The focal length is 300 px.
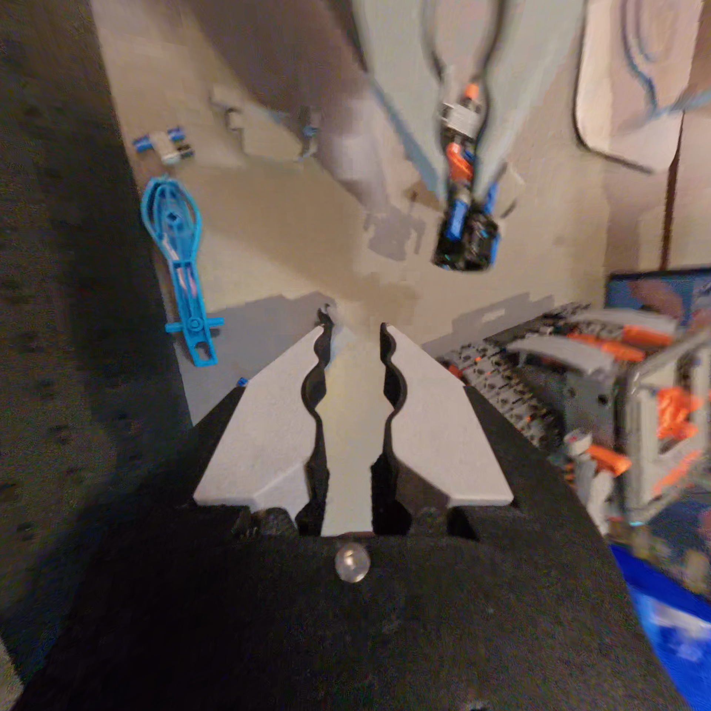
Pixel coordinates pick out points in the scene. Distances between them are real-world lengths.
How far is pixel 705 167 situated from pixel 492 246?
0.44 metres

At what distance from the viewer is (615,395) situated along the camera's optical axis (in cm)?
15.4

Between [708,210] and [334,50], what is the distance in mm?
494

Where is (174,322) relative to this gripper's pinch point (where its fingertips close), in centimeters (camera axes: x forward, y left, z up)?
(0.3, 9.5, 0.2)

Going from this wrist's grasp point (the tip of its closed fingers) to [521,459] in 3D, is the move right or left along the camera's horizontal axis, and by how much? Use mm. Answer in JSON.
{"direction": "right", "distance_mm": 39}

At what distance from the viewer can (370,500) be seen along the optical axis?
0.23m

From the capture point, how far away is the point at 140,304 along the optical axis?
5.71 inches

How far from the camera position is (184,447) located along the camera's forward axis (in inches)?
2.91

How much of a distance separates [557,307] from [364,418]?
0.22 meters

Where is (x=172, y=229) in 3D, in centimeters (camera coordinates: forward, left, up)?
(15.4, 9.4, 6.5)

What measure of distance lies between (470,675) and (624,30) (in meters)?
0.45

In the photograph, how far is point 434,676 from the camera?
0.04m

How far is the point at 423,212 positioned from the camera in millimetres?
217

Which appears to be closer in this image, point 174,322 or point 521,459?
point 521,459

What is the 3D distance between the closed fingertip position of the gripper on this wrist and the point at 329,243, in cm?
7.3

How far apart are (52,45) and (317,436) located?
0.19 m

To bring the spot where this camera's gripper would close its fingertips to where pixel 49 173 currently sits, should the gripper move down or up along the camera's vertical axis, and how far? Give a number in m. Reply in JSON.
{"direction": "up", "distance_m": 0.060}

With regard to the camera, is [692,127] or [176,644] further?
[692,127]

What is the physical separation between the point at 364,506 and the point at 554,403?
0.15m

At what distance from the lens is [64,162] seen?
0.12 m

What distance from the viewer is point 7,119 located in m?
0.12

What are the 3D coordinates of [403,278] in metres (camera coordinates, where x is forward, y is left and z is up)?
(0.219, -0.036, 0.057)

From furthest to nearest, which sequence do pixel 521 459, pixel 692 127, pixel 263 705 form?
pixel 692 127 > pixel 521 459 > pixel 263 705

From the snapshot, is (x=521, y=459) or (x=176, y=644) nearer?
(x=176, y=644)

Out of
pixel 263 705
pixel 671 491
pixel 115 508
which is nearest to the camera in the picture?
pixel 263 705

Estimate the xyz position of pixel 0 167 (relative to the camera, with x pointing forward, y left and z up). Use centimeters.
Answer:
(11.7, 13.9, 7.4)

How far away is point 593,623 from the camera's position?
46 millimetres
